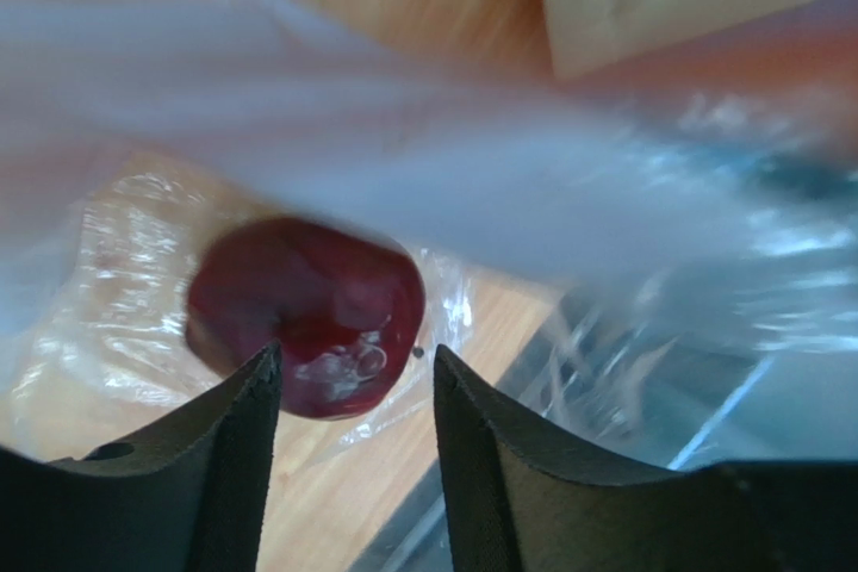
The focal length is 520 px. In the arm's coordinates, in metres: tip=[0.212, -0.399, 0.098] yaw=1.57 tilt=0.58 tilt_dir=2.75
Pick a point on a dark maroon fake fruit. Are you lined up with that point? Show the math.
Dark maroon fake fruit: at (298, 285)
Going straight down, the gripper lands at: (316, 276)
Offset right in the picture ≈ -0.008 m
Offset up in the picture ≈ -0.004 m
Picture right, in the arm's axes = (cos(yaw), sin(yaw)) = (cos(1.57), sin(1.57)) = (0.001, 1.000)
Picture up, in the arm's axes = (-sin(yaw), cos(yaw)) = (-1.000, 0.001)
Move = offset right · picture right + offset up · picture up = -0.008 · (0.001, 1.000) + (-0.004) · (-1.000, 0.001) = (0.004, -0.008) m
New position = tip + move = (0.212, -0.399) + (0.004, -0.008) = (0.216, -0.407) m
Length of the move = √(0.004² + (-0.008)²) = 0.009 m
Lined up (within 0.02 m)? 0.009 < 0.02, so yes
